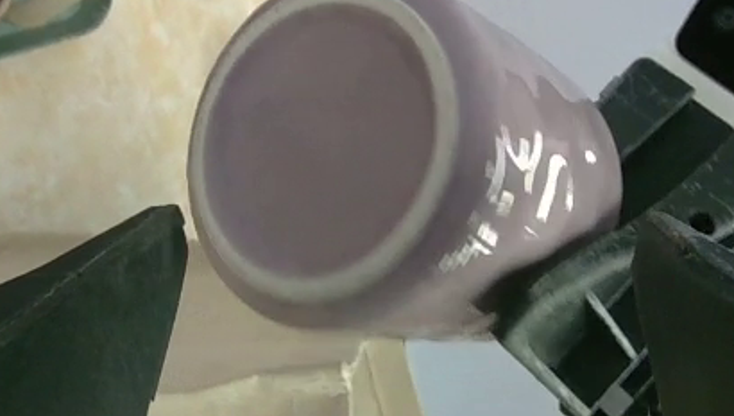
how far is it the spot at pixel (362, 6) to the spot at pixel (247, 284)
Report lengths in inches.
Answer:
2.4in.
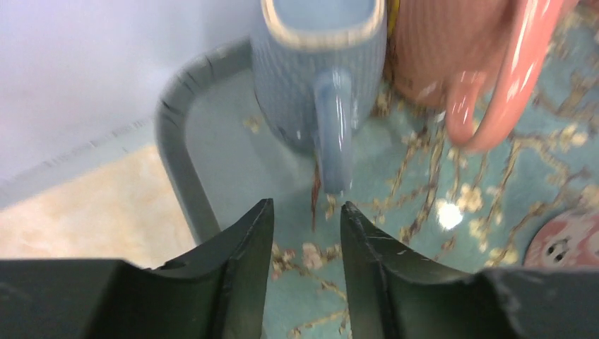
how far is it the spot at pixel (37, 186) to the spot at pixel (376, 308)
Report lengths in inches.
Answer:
8.8in.
